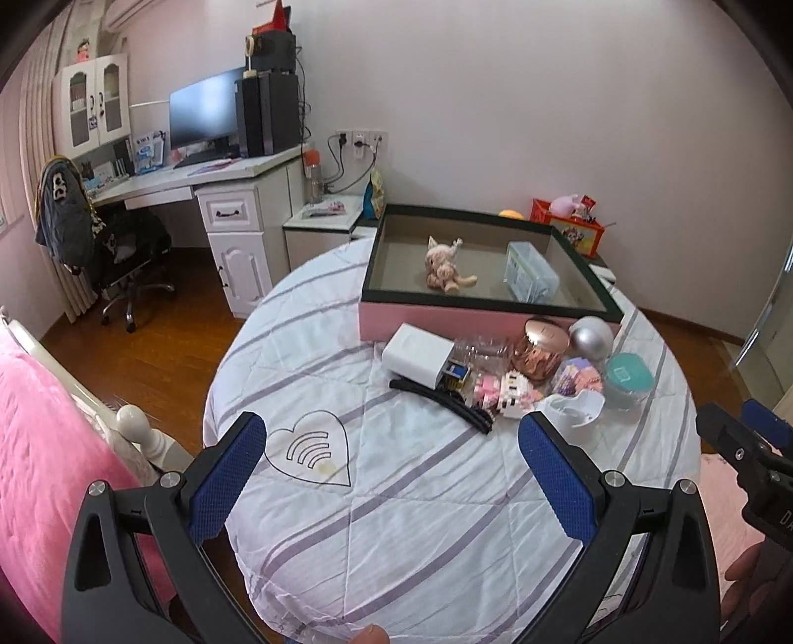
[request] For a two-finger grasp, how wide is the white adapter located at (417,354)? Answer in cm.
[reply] Approximately 5.0 cm.
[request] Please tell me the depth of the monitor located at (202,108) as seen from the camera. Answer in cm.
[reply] Approximately 100.6 cm.
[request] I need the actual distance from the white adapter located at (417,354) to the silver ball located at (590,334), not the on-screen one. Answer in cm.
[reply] Approximately 16.0 cm.
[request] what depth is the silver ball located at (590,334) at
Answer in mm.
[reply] Approximately 232 mm.
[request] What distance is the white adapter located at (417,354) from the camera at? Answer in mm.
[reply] Approximately 241 mm.
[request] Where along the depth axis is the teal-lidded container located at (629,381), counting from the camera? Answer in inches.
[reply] Approximately 8.6 in.
